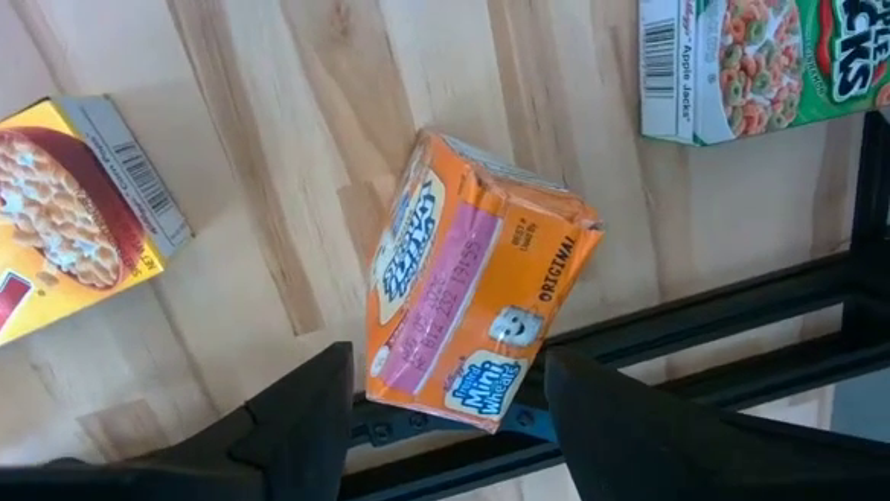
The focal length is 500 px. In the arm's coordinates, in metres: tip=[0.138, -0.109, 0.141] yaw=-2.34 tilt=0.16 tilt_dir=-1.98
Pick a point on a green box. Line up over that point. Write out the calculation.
Green box: pixel (753, 61)
Going straight down, the gripper lands at: (434, 329)
Error right in the image ≈ 0.143 m
Error up in the image ≈ 0.076 m
Image right, in the arm's axes = (cos(yaw), sin(yaw)) = (cos(-2.34), sin(-2.34)) = (-0.696, -0.718)
Image up, in the arm's axes = (-sin(yaw), cos(yaw)) = (0.718, -0.696)
Move = error right * image right + error up * image up = 0.143 * (-0.696, -0.718) + 0.076 * (0.718, -0.696) = (-0.045, -0.156) m
Goal = tip + move = (0.138, -0.109) + (-0.045, -0.156) = (0.093, -0.265) m
Distance to move = sqrt((-0.045)^2 + (-0.156)^2) = 0.162 m
Already lined up (within 0.02 m)? 0.162 >= 0.02, so no
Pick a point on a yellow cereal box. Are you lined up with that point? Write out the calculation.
Yellow cereal box: pixel (20, 229)
Going straight down, the gripper lands at: (434, 329)
Error right in the image ≈ -0.143 m
Error up in the image ≈ 0.015 m
Image right, in the arm's axes = (cos(yaw), sin(yaw)) = (cos(-2.34), sin(-2.34)) = (-0.696, -0.718)
Image up, in the arm's axes = (-sin(yaw), cos(yaw)) = (0.718, -0.696)
Move = error right * image right + error up * image up = -0.143 * (-0.696, -0.718) + 0.015 * (0.718, -0.696) = (0.110, 0.092) m
Goal = tip + move = (0.138, -0.109) + (0.110, 0.092) = (0.248, -0.017) m
Distance to move = sqrt(0.110^2 + 0.092^2) = 0.143 m
Lined up (within 0.02 m)? 0.143 >= 0.02, so no
